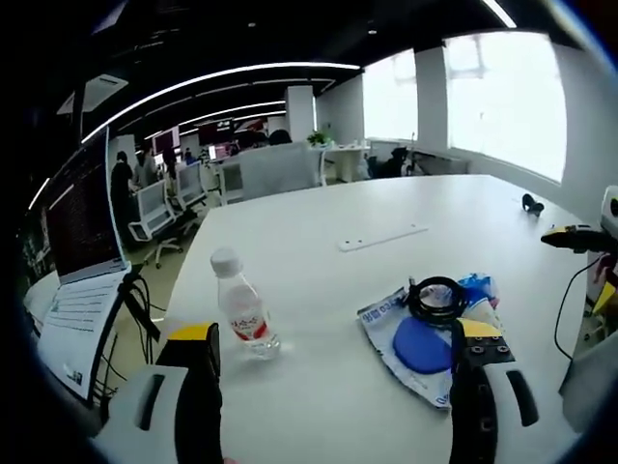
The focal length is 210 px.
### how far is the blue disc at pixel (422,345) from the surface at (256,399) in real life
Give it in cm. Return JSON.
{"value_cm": 24.6}

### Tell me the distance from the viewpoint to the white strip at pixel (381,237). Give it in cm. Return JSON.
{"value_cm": 55.4}

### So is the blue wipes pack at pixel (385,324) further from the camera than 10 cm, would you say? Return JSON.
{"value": true}

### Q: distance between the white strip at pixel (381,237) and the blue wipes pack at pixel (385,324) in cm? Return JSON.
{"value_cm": 30.0}

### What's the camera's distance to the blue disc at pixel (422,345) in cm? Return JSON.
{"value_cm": 24.9}

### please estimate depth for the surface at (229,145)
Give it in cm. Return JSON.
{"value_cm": 273.4}

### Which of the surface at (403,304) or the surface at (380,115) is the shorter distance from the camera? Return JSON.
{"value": "surface at (403,304)"}

